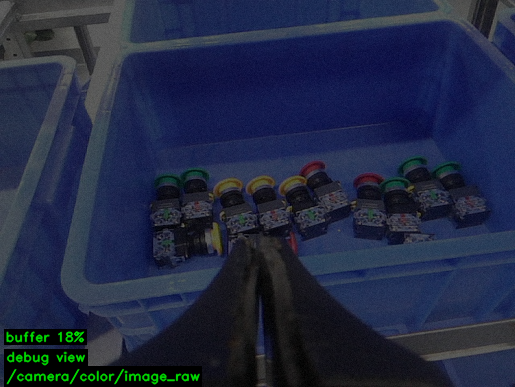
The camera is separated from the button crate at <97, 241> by 0.31 m.
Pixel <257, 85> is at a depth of 0.52 m.
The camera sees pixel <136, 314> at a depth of 0.29 m.
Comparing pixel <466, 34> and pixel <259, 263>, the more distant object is pixel <466, 34>.
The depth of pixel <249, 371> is 0.07 m.
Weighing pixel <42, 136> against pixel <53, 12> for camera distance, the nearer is pixel <42, 136>.
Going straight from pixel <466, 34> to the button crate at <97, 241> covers 0.45 m.
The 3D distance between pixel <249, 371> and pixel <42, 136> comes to 0.38 m.
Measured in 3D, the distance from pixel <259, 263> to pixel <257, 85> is 0.44 m.
